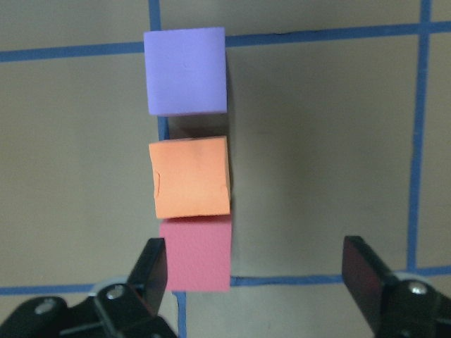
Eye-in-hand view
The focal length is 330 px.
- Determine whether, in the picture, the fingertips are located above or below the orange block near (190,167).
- In the picture, the fingertips are below the orange block near (190,167).
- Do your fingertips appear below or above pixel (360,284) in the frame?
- The fingertips appear above pixel (360,284) in the frame.
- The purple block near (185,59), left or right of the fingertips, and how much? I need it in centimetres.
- Close to 4.8 cm left.
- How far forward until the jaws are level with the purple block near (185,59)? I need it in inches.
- 4.2 in from the fingertips.
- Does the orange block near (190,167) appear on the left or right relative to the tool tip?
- Left, no doubt.
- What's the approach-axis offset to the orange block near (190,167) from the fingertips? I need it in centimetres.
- 10.7 cm or so.
